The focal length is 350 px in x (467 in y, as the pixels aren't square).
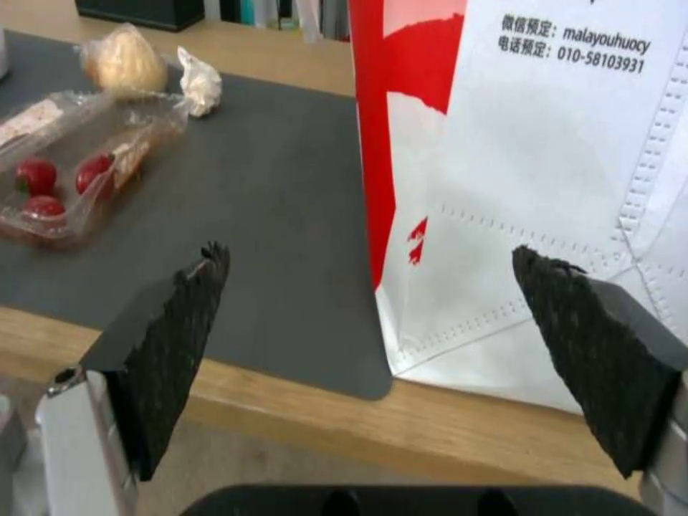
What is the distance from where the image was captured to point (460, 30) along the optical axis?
0.156 m

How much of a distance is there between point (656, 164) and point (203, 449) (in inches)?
39.20

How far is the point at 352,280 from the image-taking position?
28.8 centimetres

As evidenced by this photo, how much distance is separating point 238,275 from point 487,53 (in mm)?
211

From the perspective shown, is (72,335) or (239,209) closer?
(72,335)

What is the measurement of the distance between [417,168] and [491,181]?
1.46 inches

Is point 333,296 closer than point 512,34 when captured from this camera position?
No

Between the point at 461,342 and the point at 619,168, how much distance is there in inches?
4.04

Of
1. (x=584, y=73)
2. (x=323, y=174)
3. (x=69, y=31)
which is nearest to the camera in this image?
(x=584, y=73)

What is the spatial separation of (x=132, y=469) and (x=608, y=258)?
205 millimetres

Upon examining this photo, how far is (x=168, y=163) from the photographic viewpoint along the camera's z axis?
379 mm

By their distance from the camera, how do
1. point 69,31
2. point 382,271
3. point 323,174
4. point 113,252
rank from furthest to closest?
1. point 69,31
2. point 323,174
3. point 113,252
4. point 382,271

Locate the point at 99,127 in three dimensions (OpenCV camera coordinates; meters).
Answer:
(-0.279, -0.111, 0.397)

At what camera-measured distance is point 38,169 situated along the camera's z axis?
0.311 m

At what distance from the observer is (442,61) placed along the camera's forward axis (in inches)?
6.44

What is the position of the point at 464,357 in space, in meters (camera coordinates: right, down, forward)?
(0.073, 0.046, 0.213)

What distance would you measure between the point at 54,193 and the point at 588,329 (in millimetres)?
404

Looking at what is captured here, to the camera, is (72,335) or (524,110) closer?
(524,110)

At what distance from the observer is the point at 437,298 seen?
0.205 metres

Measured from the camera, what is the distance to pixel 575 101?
15.2cm

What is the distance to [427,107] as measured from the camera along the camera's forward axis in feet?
0.569

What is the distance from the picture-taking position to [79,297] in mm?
266

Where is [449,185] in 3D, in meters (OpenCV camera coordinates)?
(0.054, -0.027, 0.180)
